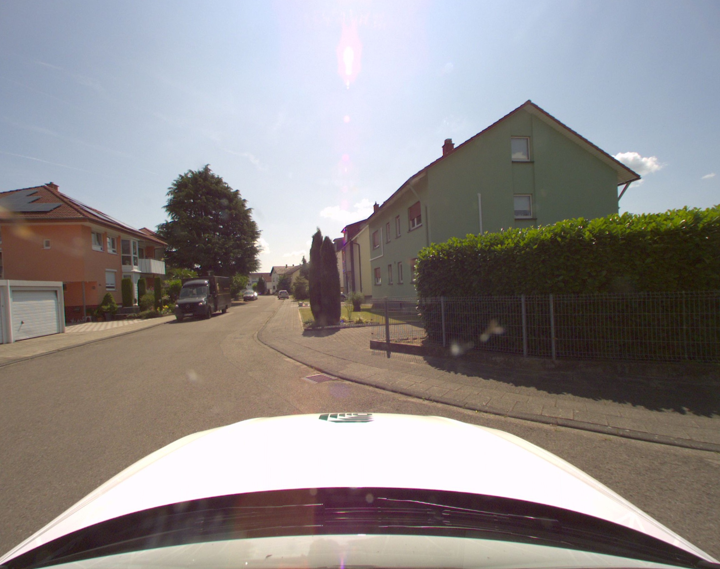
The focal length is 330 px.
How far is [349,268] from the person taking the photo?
37856 millimetres

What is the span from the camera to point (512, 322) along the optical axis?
6.03 metres

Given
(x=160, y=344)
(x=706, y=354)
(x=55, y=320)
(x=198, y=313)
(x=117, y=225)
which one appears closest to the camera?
(x=706, y=354)

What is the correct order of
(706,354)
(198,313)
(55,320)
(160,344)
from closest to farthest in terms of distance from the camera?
(706,354) < (160,344) < (55,320) < (198,313)

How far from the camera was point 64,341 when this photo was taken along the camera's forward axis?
12413 millimetres

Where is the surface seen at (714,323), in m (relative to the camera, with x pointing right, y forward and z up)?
(5.17, 5.09, -0.56)

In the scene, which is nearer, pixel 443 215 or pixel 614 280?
pixel 614 280

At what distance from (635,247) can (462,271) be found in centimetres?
267

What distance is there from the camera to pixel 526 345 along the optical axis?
20.0ft

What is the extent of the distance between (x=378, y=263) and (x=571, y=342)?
62.7 feet

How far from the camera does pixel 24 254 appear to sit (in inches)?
795

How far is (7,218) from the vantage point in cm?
1954

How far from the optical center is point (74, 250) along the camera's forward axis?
2079 cm

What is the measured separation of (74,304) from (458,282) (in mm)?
26871

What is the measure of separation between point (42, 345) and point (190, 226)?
30.8m

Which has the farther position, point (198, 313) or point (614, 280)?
point (198, 313)

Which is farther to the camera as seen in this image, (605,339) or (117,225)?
(117,225)

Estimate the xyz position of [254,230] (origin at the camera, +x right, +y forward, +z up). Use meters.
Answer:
(-15.05, 45.59, 7.49)

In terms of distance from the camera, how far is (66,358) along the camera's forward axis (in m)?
8.84

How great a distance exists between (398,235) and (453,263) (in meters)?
13.2

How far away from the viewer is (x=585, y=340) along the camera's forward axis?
5.54 meters

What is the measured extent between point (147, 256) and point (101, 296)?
10009 millimetres

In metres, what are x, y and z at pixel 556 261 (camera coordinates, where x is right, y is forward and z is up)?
(3.29, 5.71, 0.37)
